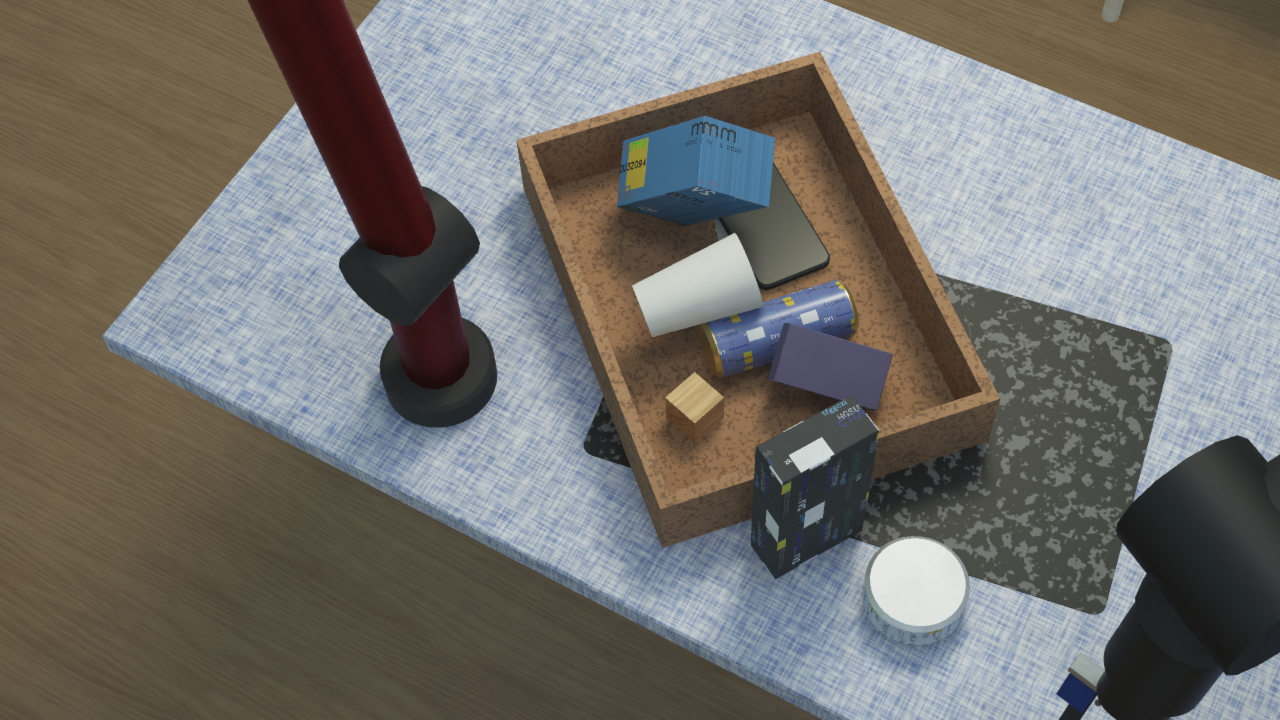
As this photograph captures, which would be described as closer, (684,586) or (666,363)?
(684,586)

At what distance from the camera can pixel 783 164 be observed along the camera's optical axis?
5.623 feet

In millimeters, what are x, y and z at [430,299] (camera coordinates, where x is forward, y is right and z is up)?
(1421, -166, 48)

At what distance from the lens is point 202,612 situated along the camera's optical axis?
241.3 cm

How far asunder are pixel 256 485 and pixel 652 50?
3.351ft

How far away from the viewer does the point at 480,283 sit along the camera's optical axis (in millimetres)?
1661

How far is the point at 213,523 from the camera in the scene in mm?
2480

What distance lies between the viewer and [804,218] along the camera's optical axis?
1668mm

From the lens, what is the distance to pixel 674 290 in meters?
1.54

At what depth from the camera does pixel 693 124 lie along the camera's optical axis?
155.9 centimetres

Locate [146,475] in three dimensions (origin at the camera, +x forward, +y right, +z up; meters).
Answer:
(2.522, -0.693, -0.162)

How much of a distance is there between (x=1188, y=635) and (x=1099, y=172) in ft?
2.26

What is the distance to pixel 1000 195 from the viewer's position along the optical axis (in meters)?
1.69

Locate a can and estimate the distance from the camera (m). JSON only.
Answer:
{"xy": [915, 590], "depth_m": 1.452}

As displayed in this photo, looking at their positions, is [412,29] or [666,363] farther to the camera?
[412,29]

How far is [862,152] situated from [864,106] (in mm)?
138

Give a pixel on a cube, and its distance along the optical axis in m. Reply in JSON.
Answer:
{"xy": [694, 407], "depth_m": 1.540}

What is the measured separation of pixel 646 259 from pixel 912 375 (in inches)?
10.57

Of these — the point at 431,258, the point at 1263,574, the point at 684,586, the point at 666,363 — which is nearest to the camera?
the point at 1263,574
